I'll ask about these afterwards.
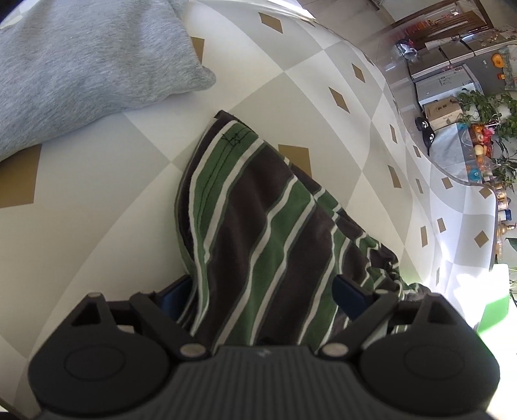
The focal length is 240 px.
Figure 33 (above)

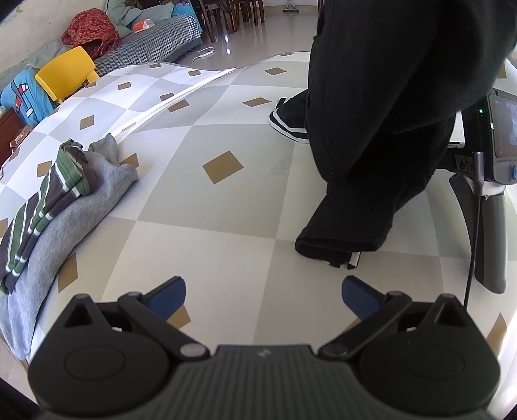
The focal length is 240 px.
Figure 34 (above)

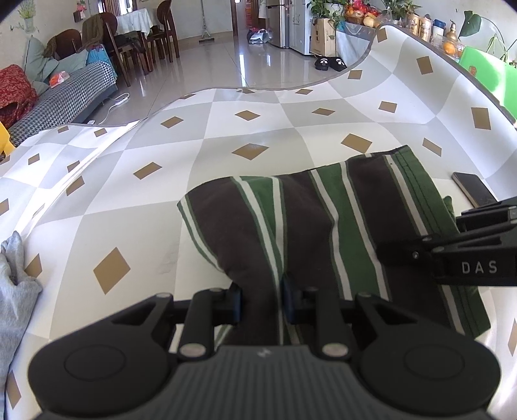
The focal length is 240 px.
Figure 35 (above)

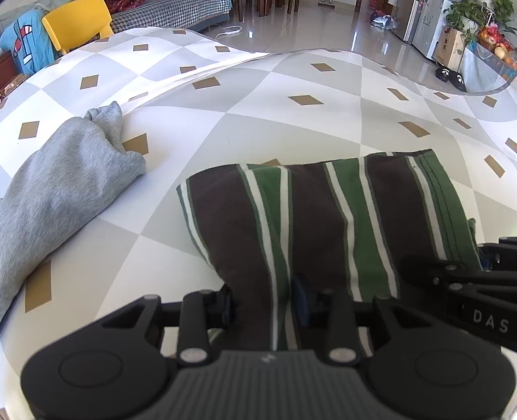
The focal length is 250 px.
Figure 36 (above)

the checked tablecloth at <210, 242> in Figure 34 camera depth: 23.8 cm.
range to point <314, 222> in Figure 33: 22.3 cm.
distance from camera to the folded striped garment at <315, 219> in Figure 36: 15.7 cm.
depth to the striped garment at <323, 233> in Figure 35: 17.6 cm.
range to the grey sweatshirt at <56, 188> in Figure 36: 16.6 cm.
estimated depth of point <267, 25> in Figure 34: 218.2 cm.
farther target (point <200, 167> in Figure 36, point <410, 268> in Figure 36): Point <200, 167> in Figure 36.
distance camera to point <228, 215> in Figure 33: 17.7 cm.
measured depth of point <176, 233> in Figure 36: 20.5 cm.
